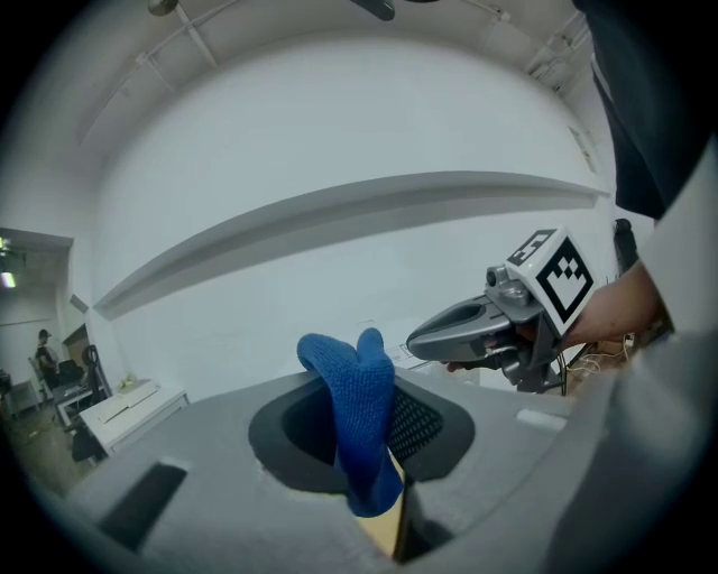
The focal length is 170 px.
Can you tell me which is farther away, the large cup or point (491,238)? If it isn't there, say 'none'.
none
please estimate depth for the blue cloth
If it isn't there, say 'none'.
7.1 cm
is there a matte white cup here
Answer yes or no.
no
